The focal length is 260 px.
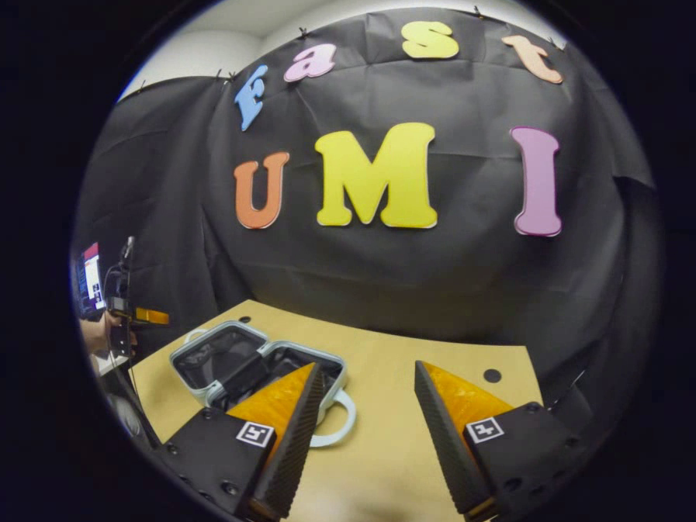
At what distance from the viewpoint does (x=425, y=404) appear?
0.110 metres

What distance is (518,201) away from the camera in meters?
0.546

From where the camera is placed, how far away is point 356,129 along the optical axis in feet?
2.234

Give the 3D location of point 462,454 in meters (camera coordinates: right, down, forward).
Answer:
(0.037, 0.072, 0.053)

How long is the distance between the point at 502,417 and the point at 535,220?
66.9 centimetres

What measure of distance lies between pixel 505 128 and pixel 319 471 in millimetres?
982

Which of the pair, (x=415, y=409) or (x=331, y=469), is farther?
(x=415, y=409)

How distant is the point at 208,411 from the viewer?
73 mm

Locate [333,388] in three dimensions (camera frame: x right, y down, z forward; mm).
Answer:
(-33, 294, 463)

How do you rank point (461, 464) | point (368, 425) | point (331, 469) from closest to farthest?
point (461, 464), point (331, 469), point (368, 425)

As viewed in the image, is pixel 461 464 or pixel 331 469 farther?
pixel 331 469

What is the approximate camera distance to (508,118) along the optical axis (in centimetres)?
48.8

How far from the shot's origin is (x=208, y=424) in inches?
2.57

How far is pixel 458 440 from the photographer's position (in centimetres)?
6.2

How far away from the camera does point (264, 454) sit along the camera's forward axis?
0.055m

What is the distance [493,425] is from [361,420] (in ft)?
1.580

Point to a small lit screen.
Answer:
(91, 278)
